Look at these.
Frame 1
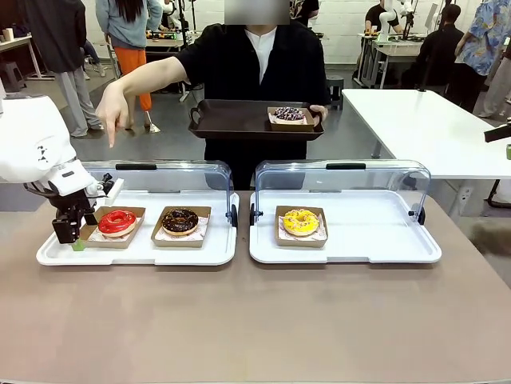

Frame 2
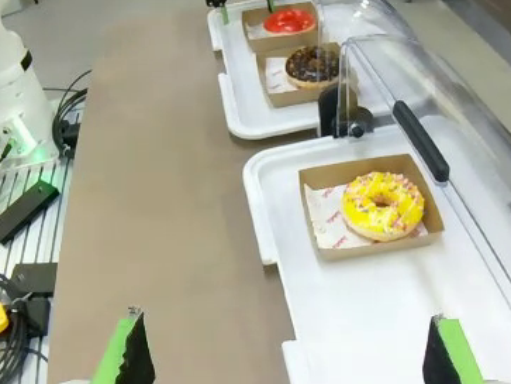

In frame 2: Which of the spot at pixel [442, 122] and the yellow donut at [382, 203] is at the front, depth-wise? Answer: The spot at pixel [442, 122].
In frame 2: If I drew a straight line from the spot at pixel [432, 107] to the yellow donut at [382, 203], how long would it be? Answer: 16.3 centimetres.
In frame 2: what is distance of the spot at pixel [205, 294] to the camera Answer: 55.3 centimetres.
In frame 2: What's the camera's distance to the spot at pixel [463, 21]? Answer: 265.6 centimetres.
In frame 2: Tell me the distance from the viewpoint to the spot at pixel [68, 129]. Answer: 101.8 centimetres.
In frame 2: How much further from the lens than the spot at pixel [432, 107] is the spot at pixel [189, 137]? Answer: 32.0 centimetres.
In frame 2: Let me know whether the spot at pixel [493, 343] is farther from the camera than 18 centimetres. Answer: Yes.
